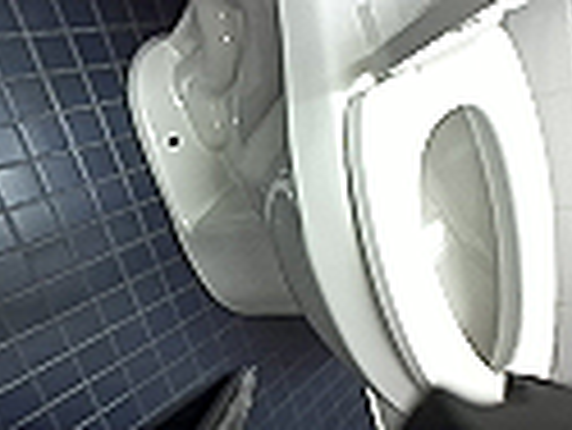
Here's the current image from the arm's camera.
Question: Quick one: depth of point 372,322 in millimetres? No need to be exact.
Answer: 354mm

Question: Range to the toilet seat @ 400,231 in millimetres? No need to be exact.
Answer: 330mm

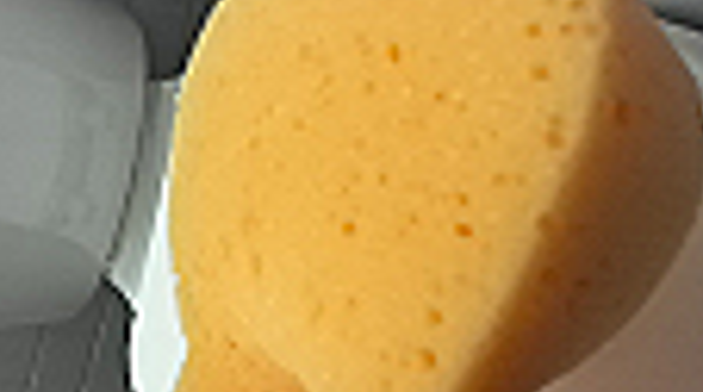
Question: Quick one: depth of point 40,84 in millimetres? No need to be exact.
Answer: 451mm

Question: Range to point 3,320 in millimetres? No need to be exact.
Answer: 507mm

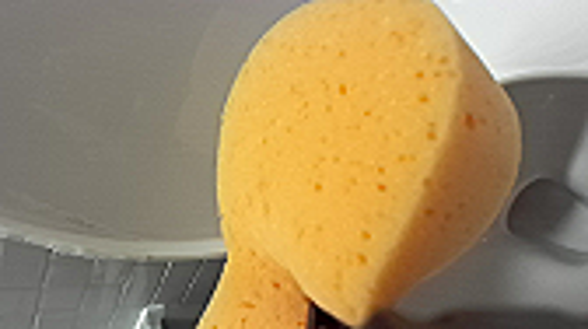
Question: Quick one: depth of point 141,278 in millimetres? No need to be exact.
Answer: 733mm

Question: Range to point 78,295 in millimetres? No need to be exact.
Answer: 690mm

